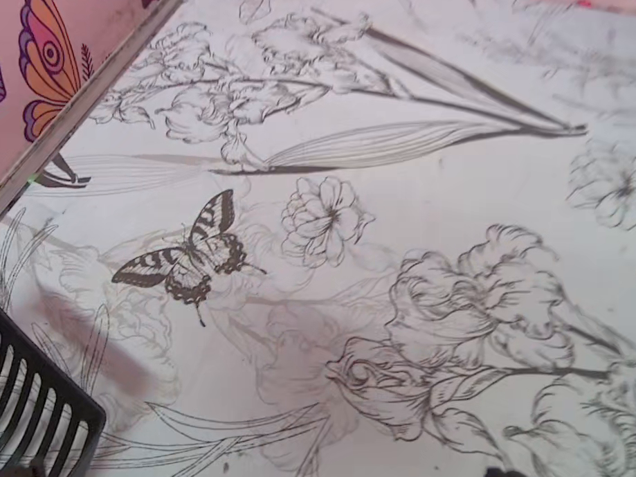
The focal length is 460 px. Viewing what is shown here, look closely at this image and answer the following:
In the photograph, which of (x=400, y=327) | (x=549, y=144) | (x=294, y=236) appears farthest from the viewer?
(x=549, y=144)

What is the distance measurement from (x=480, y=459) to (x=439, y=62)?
0.262m

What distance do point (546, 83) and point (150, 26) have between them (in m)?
0.325

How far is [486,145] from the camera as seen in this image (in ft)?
1.047

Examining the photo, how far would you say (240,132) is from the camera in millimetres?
329

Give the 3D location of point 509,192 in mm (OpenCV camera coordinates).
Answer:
(115, -27, 300)

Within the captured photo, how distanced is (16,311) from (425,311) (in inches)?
9.27

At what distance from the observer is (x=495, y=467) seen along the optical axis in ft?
0.721

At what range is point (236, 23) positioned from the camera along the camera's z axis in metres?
0.397

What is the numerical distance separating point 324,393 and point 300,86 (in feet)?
0.709

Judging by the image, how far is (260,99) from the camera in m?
0.346

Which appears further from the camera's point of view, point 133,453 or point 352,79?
point 352,79

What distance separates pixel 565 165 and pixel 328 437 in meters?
0.216

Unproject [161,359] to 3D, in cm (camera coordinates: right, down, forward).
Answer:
(-8.5, 6.0, 24.2)

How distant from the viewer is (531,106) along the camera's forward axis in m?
0.338

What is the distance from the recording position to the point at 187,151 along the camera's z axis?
12.59 inches

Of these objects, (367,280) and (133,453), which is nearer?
(133,453)

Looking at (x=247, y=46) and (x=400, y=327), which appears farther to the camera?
(x=247, y=46)

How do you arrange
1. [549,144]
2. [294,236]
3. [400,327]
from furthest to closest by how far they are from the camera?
[549,144] → [294,236] → [400,327]

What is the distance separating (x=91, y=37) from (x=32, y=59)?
6.4cm

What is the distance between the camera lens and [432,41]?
0.378 metres

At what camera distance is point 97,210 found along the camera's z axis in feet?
0.968

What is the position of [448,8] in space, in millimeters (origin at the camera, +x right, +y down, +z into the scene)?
(105, -180, 400)
